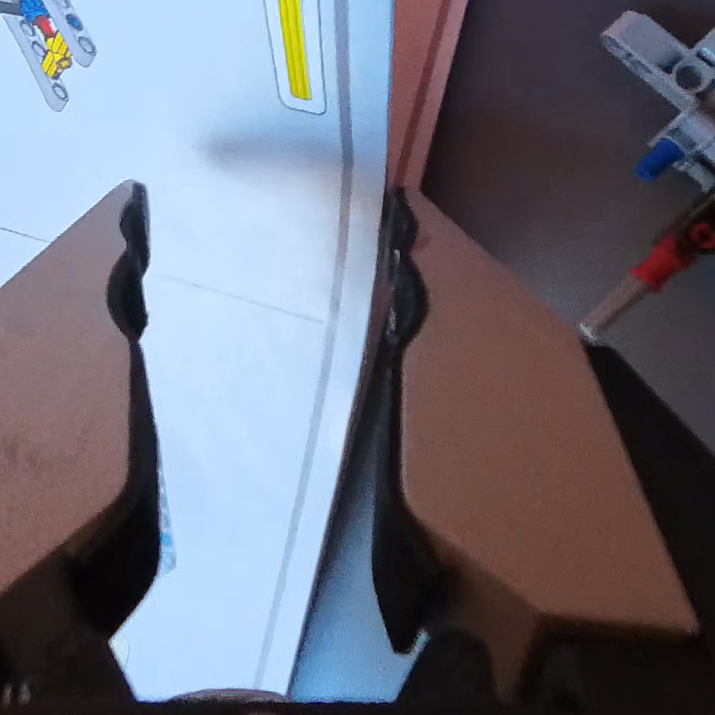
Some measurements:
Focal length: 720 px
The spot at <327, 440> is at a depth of 18.5cm.
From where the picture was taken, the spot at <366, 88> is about 13.0cm away.
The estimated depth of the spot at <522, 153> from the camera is 17.7cm.
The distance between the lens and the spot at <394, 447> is 8.2cm.
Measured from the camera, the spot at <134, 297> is 10.7cm away.
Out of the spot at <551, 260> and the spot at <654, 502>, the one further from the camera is the spot at <551, 260>.
